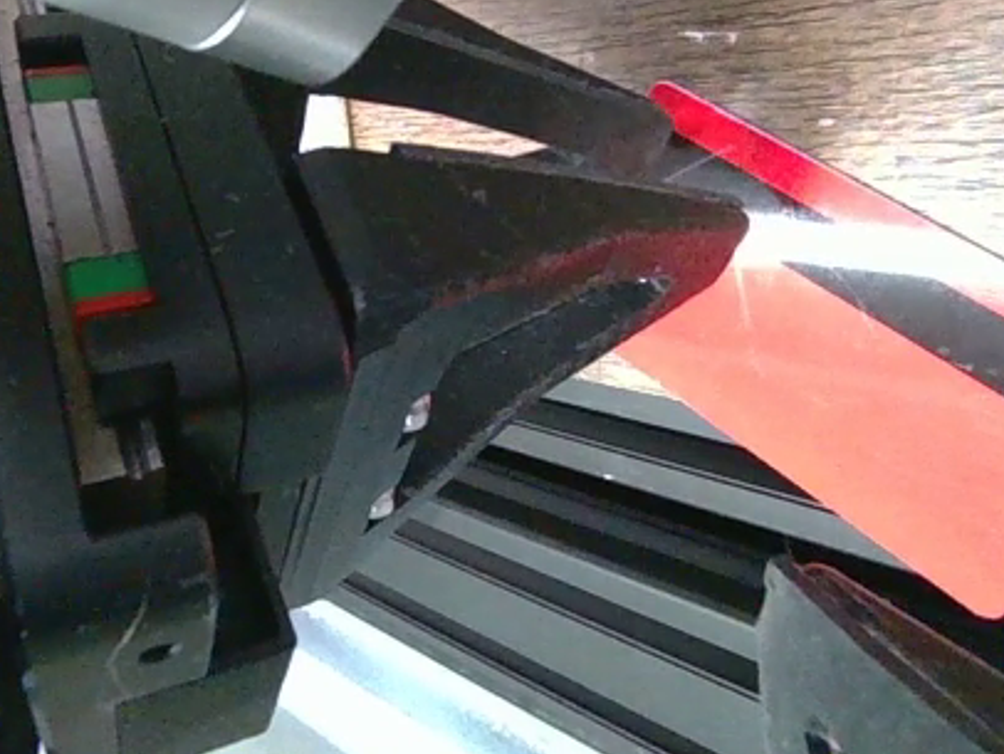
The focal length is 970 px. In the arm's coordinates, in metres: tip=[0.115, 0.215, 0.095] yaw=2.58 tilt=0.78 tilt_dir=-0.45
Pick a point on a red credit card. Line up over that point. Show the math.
Red credit card: at (945, 396)
Going straight down, the gripper lands at: (409, 620)
Gap right in the picture ≈ 0.021 m
Gap up in the picture ≈ -0.011 m (measured parallel to the ground, though from here the point appears above the landing spot)
Picture right, in the arm's axes = (cos(yaw), sin(yaw)) = (cos(2.58), sin(2.58)) = (-0.846, 0.533)
Picture up, in the arm's axes = (-sin(yaw), cos(yaw)) = (-0.533, -0.846)
Move = gap right * picture right + gap up * picture up = 0.021 * (-0.846, 0.533) + (-0.011) * (-0.533, -0.846) = (-0.012, 0.020) m
New position = tip + move = (0.115, 0.215) + (-0.012, 0.020) = (0.103, 0.235) m
Length of the move = sqrt((-0.012)^2 + 0.020^2) = 0.023 m
Lined up before the move (within 0.02 m)? 0.023 >= 0.02, so no
